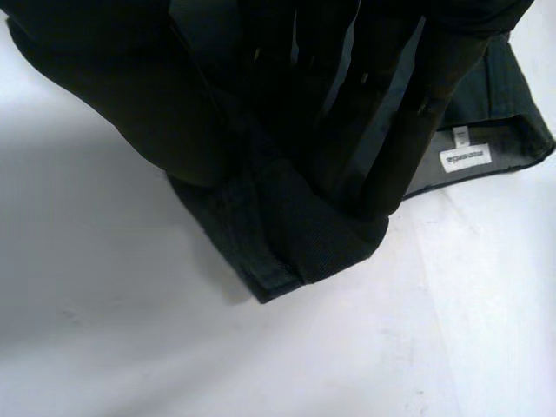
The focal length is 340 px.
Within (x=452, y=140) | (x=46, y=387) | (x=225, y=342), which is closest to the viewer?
(x=46, y=387)

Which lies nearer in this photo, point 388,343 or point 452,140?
point 388,343

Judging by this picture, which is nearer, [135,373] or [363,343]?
[135,373]

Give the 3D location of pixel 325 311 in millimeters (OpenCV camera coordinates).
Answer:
(27, 57, 186)

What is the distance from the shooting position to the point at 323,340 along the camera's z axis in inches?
7.15

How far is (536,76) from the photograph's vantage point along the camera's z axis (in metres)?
0.394

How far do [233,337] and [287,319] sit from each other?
0.098 ft

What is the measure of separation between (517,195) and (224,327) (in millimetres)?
298

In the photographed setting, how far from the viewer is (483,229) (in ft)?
0.898

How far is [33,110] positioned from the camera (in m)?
0.140

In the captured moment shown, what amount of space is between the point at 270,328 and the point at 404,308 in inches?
3.71

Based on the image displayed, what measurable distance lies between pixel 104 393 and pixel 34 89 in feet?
0.419

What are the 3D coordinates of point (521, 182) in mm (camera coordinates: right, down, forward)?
(234, -22, 321)

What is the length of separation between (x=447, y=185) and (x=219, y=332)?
202mm

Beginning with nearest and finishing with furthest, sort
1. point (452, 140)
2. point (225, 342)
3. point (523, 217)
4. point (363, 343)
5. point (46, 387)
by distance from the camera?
point (46, 387) < point (225, 342) < point (363, 343) < point (452, 140) < point (523, 217)

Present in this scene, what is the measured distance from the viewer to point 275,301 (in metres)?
0.173

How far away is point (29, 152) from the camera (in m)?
0.137

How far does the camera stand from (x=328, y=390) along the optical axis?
6.99 inches

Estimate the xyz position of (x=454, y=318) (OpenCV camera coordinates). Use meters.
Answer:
(0.124, 0.078, 0.235)

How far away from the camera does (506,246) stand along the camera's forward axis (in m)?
0.287

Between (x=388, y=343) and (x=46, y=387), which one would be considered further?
(x=388, y=343)

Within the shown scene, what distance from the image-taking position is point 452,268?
0.243m
